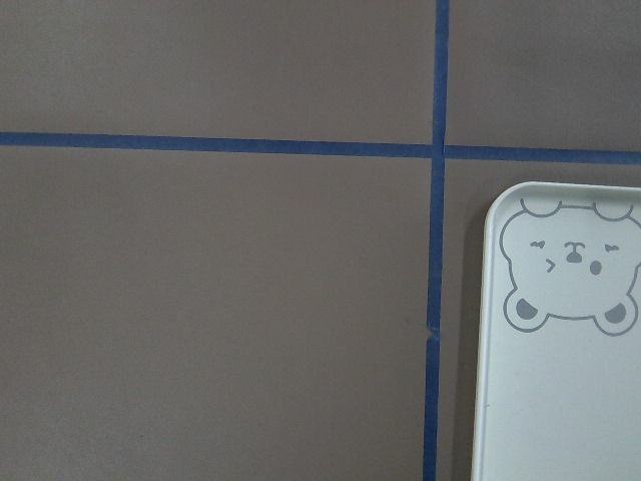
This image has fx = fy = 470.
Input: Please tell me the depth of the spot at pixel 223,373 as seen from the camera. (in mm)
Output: 346 mm
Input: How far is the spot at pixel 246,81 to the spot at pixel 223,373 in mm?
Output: 217 mm
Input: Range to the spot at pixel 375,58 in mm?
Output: 347 mm
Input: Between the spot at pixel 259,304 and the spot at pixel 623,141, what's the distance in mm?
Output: 300 mm
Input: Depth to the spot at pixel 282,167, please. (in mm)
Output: 346 mm
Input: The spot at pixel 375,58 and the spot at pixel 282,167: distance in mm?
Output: 107 mm
